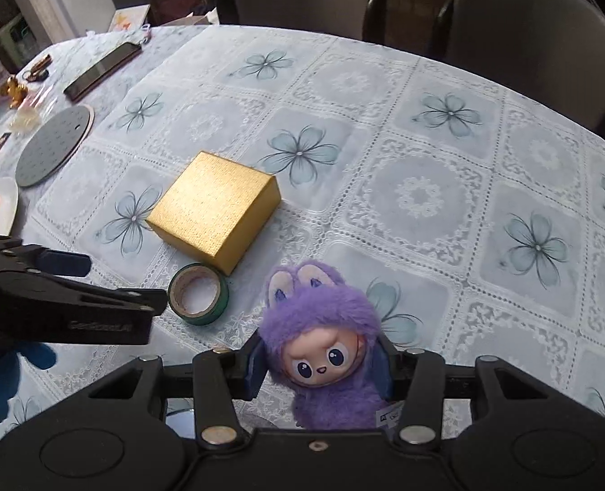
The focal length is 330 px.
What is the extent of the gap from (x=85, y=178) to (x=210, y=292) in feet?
0.812

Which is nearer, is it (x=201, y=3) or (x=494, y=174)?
(x=494, y=174)

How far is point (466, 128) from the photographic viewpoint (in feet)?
1.072

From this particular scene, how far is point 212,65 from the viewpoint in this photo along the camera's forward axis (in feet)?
1.386

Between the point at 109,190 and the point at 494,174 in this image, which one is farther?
the point at 109,190

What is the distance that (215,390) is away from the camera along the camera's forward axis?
0.074 m

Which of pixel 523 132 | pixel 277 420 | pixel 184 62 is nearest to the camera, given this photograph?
pixel 277 420

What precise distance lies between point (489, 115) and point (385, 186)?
17.9cm

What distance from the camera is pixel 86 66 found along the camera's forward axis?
1.674 feet

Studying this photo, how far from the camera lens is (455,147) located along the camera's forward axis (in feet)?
1.032

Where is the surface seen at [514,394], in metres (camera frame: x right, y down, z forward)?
(0.055, 0.039, 0.069)

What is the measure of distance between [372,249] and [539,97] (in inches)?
32.21

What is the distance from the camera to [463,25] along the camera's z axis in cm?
64.7

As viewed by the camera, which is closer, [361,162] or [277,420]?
[277,420]

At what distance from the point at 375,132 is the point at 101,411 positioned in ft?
1.100

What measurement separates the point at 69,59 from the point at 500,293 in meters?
0.910

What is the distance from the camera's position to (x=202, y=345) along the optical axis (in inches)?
9.88

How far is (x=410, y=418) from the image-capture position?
6.0 centimetres

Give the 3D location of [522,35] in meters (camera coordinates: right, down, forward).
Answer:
(0.547, -0.545, 0.593)

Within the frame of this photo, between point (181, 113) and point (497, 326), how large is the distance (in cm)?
40.9

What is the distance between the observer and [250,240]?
0.279 m

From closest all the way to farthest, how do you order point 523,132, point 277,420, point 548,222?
point 277,420
point 548,222
point 523,132

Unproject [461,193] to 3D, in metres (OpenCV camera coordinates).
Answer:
(0.148, -0.051, 0.290)
